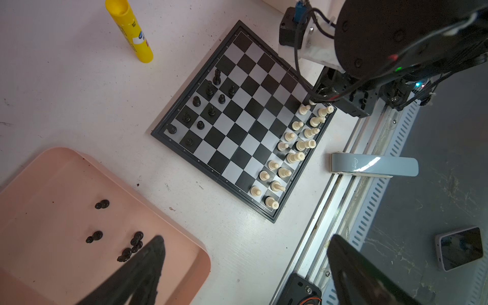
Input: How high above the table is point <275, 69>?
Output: approximately 2.0 centimeters
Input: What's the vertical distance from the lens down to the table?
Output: approximately 31.1 centimeters
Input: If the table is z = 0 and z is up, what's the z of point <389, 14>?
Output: approximately 23.6 centimeters
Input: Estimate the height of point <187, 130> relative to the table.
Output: approximately 2.0 centimeters
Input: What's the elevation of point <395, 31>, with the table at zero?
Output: approximately 23.5 centimeters
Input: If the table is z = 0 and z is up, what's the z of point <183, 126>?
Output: approximately 2.0 centimeters
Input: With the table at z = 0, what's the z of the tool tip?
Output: approximately 21.5 centimeters
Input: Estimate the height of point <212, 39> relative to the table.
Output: approximately 0.0 centimeters
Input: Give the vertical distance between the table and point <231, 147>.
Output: approximately 2.1 centimeters
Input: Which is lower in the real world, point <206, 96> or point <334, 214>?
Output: point <334, 214>
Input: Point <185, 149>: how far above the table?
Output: approximately 2.1 centimeters
